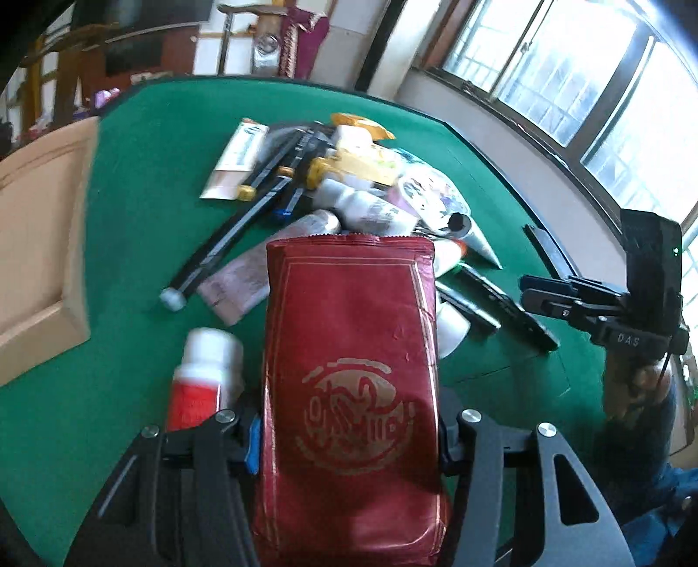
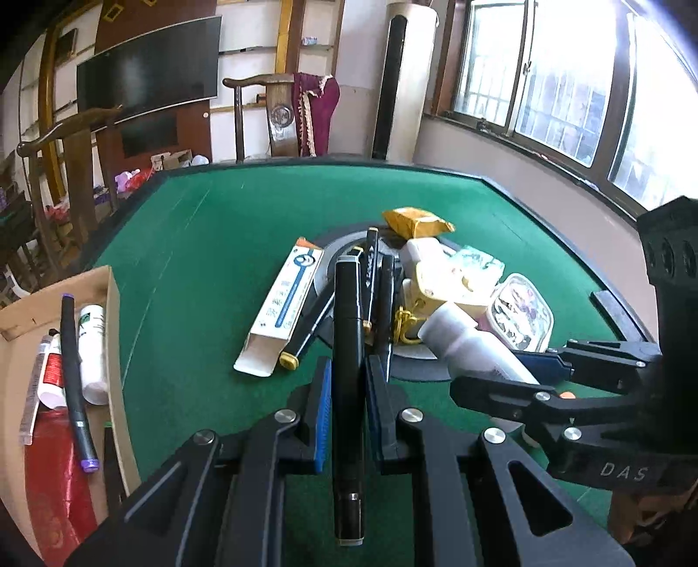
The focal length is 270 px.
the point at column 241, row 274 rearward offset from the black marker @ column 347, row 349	5.2 in.
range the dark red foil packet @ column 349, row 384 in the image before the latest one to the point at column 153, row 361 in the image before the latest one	4.4 in.
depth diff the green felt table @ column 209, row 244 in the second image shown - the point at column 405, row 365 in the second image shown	3.6 in.
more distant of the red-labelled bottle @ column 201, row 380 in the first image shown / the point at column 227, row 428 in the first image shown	The red-labelled bottle @ column 201, row 380 in the first image shown.
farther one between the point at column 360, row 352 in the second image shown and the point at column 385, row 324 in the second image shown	The point at column 385, row 324 in the second image shown.
